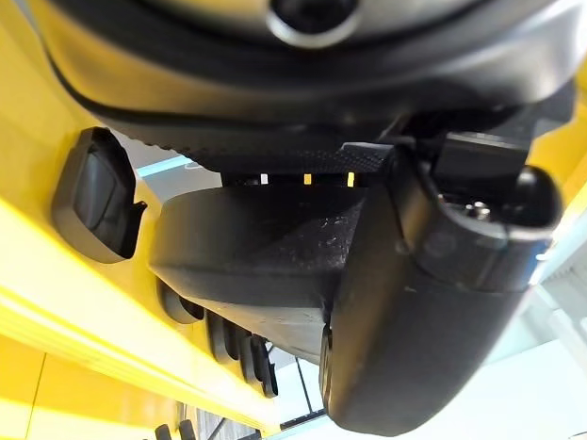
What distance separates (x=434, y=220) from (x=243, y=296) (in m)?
0.076

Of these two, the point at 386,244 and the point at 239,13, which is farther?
the point at 386,244

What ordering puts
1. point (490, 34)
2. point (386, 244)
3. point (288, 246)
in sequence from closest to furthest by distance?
point (490, 34), point (386, 244), point (288, 246)

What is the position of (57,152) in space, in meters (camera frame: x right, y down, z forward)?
(-0.347, -0.099, 0.445)

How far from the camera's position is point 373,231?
0.245 feet

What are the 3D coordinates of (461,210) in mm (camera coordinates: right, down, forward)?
(34, -2, 57)

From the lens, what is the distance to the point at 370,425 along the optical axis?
11.0 cm

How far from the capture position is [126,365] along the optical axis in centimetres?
48.0

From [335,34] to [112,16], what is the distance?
1.44 inches

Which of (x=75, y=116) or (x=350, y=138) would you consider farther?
(x=75, y=116)

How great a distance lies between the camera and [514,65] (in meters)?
0.045

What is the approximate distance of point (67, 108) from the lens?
49.9 cm

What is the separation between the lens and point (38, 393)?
72.2 centimetres

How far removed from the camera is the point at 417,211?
0.059 metres

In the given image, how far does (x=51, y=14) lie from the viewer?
0.049 metres

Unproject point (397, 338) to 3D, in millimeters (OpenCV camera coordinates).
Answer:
(28, 32, 74)

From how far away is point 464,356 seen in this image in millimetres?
69

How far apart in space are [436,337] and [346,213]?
48mm

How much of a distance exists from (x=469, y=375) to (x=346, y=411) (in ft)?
0.165

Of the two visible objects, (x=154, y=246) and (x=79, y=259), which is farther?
(x=79, y=259)

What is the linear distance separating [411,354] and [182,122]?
8.0cm

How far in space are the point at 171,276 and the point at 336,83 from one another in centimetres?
9.1

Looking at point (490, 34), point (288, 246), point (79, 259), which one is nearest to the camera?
point (490, 34)
